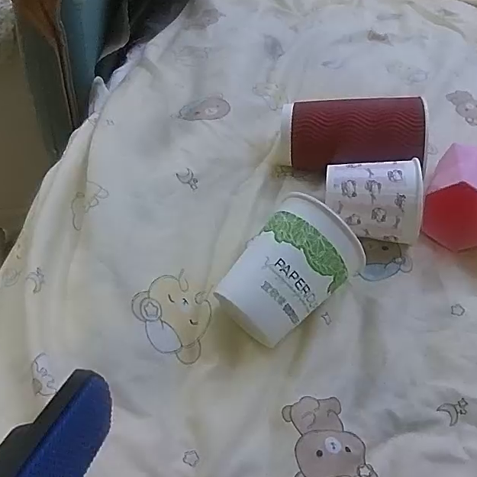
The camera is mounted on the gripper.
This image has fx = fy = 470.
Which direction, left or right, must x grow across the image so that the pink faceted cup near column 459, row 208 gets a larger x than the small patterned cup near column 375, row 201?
right
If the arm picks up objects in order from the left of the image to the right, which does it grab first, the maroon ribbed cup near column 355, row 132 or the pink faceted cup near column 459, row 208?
the maroon ribbed cup
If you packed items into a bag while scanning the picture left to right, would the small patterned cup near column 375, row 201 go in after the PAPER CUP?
yes
